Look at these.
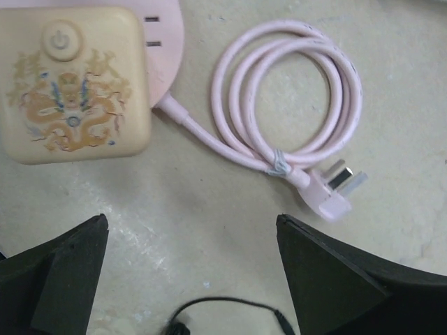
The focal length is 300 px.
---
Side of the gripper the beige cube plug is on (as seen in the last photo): left
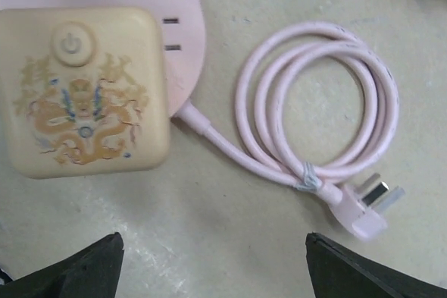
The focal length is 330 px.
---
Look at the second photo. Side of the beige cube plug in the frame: left.
